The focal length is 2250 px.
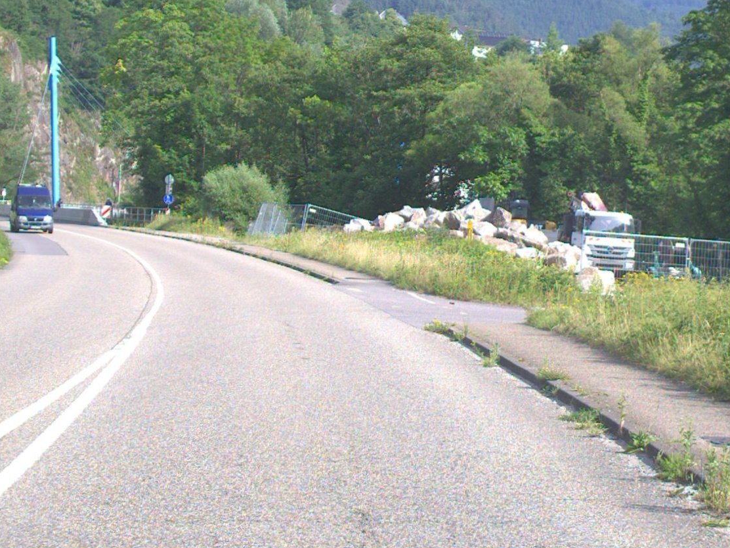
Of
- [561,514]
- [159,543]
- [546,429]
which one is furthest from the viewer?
[546,429]

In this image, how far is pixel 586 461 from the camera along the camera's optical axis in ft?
48.9

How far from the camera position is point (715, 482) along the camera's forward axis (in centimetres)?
1319

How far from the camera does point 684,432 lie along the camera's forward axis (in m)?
16.3

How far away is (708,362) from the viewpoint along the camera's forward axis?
21.0 meters

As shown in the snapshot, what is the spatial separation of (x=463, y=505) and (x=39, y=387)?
29.0 feet

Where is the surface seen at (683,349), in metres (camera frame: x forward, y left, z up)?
(23.03, -3.26, -0.77)

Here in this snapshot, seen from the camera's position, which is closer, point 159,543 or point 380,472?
point 159,543

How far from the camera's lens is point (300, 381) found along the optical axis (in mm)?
22089

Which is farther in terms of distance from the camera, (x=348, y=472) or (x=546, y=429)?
(x=546, y=429)

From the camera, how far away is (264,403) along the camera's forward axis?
19.4 meters

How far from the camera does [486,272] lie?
50.3 m

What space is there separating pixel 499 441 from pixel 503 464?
4.91ft

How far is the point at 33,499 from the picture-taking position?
12716mm

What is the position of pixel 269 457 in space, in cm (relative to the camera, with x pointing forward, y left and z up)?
(1505, 64, -122)

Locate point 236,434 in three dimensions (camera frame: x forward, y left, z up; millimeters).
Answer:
(16567, 945, -1171)

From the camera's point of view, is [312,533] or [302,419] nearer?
[312,533]

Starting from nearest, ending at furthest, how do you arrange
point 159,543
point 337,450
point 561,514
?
point 159,543 < point 561,514 < point 337,450

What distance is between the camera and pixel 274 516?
1207 centimetres

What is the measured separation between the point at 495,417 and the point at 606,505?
5.67 m

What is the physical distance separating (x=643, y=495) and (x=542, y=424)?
4.57 meters

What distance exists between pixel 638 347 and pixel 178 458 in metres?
11.0

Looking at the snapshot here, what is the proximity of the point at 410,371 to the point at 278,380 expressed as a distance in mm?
2064
